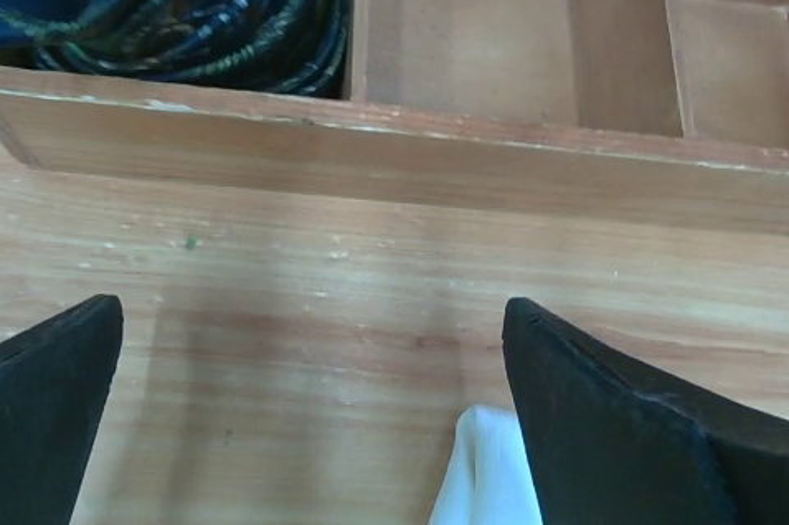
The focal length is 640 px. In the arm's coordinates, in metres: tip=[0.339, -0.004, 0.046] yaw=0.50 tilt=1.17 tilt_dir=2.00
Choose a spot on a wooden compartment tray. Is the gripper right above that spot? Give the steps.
Wooden compartment tray: at (608, 27)
Spot straight below the gripper: (295, 334)
Gap right in the picture: about 0.093 m
Gap up in the picture: about 0.094 m
Picture right, in the arm's axes = (cos(yaw), sin(yaw)) = (cos(0.50), sin(0.50)) = (0.878, 0.479)
Picture up, in the arm's axes = (-sin(yaw), cos(yaw)) = (-0.479, 0.878)
Move = gap right * picture right + gap up * picture up = 0.093 * (0.878, 0.479) + 0.094 * (-0.479, 0.878) = (0.037, 0.127) m
New position = tip + move = (0.339, -0.004) + (0.037, 0.127) = (0.376, 0.123) m
Length of the move = sqrt(0.037^2 + 0.127^2) = 0.132 m
Lined up (within 0.02 m)? 0.132 >= 0.02, so no
